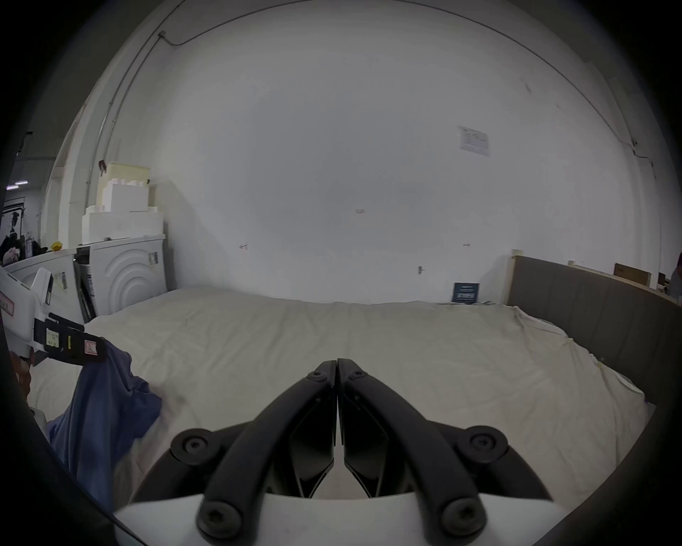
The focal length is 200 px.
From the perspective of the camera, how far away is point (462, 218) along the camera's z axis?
0.955 meters

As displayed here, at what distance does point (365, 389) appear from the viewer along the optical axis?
2.91 inches

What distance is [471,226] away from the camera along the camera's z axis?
37.67 inches

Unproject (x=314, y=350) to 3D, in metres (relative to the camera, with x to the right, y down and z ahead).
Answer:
(-0.078, 0.226, 0.566)

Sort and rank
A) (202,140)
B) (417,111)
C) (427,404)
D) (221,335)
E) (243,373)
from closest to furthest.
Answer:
(427,404), (243,373), (221,335), (417,111), (202,140)

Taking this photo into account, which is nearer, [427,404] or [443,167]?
[427,404]

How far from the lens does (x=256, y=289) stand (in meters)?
1.105

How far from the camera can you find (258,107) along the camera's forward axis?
898 millimetres

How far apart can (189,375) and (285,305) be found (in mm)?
574

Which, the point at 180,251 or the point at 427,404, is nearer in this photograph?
the point at 427,404

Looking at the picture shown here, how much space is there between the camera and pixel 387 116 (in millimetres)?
872

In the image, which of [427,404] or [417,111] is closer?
[427,404]

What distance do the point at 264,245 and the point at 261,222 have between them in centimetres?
12.9

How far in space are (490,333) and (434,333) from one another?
24.1 cm

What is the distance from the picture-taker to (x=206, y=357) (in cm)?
44.9

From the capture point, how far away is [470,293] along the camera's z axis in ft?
3.381

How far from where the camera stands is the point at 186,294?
2.954 ft

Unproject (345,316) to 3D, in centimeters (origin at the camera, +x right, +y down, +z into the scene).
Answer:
(1.5, 17.8, 83.1)

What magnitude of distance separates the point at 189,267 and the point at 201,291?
29.5 cm

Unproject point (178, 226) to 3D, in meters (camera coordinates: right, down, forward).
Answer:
(-1.127, -0.321, 1.076)

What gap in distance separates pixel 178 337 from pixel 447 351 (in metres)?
0.878

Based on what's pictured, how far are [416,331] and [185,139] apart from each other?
184.4cm

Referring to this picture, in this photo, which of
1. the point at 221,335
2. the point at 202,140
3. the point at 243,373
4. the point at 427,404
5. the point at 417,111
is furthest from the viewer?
the point at 202,140
